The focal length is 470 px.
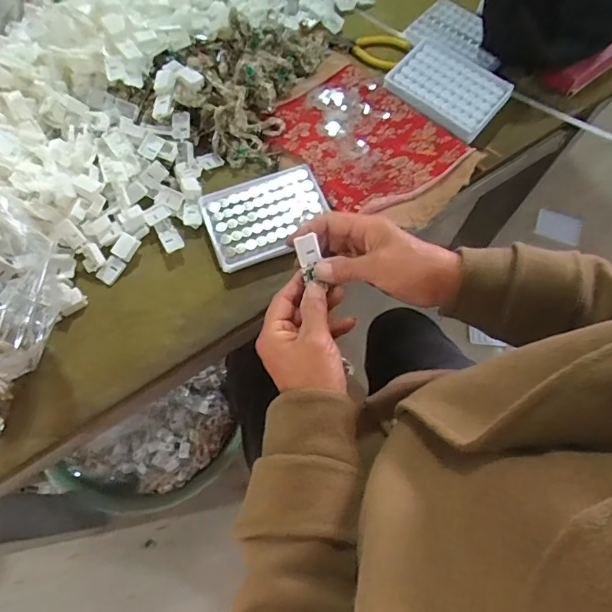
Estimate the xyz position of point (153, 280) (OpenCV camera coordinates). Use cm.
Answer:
(-15.6, -2.6, 47.6)

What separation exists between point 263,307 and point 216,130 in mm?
215

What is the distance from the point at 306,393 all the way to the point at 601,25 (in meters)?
0.615

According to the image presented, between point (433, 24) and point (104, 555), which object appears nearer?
point (433, 24)

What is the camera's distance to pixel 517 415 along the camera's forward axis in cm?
24.6

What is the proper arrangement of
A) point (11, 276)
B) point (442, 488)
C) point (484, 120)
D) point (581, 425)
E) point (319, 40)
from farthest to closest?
point (319, 40), point (484, 120), point (11, 276), point (442, 488), point (581, 425)

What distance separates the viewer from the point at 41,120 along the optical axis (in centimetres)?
51.0

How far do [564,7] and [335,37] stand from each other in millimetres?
272

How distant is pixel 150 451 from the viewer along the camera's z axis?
891 millimetres

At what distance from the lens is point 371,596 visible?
22.3 cm

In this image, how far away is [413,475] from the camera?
1.005 ft

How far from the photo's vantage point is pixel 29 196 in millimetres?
457

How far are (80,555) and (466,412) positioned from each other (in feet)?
3.284

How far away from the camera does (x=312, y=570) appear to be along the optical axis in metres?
0.308

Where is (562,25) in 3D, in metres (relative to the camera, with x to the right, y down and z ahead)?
(0.316, -0.346, 0.575)

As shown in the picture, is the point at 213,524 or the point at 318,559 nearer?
the point at 318,559

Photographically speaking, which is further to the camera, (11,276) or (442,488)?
(11,276)

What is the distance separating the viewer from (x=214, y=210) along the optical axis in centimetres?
49.4

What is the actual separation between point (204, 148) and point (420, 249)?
0.299 meters

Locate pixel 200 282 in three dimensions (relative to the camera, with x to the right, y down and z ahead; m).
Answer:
(-0.108, -0.024, 0.479)

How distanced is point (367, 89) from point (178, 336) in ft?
1.203

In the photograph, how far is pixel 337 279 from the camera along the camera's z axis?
399 mm

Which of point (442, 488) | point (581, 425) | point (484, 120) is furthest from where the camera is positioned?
point (484, 120)
